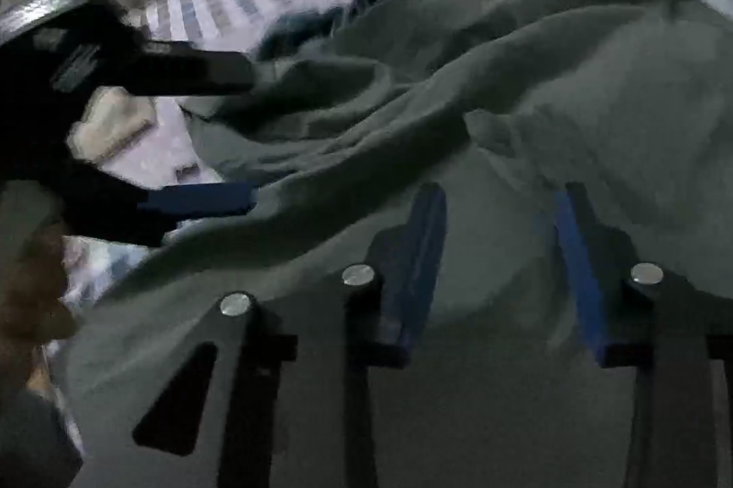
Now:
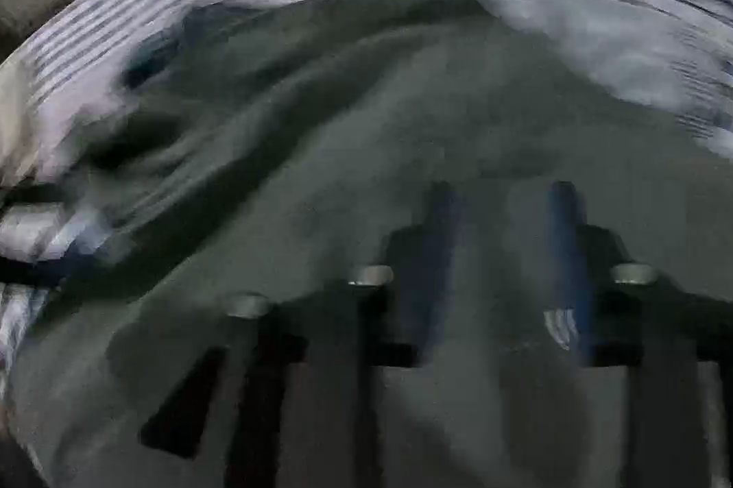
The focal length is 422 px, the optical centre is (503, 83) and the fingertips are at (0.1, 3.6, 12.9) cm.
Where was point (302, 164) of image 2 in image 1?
[515, 119]
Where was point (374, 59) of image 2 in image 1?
[581, 28]
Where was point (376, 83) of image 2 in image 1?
[587, 49]
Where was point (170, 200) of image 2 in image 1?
[347, 151]
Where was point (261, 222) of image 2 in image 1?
[464, 179]
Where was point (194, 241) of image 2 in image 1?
[380, 196]
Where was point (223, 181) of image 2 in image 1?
[417, 134]
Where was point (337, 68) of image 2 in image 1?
[548, 32]
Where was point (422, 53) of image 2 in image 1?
[631, 26]
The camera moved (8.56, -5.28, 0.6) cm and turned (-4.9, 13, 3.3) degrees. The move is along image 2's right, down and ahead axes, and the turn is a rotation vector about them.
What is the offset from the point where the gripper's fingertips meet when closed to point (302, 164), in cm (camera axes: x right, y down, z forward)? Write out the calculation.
Same point in image 1: (515, 119)
Lens distortion: too large to triangulate
Depth: about 25.2 cm
Right of the camera: about -13.3 cm
Down from the camera: about 5.3 cm
Offset = (right, down, depth) - fingertips = (-13.3, 5.3, 25.2) - (0.1, 3.6, 12.9) = (-13.4, 1.7, 12.3) cm
Would the fingertips close on that exact spot? no
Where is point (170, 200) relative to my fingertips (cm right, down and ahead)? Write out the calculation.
Same point in image 1: (347, 151)
Lens distortion: too large to triangulate
Depth: about 21.3 cm
Right of the camera: about -22.8 cm
Down from the camera: about 8.0 cm
Offset = (right, down, depth) - fingertips = (-22.8, 8.0, 21.3) - (0.1, 3.6, 12.9) = (-22.9, 4.4, 8.4) cm
Would the fingertips close on that exact spot? no
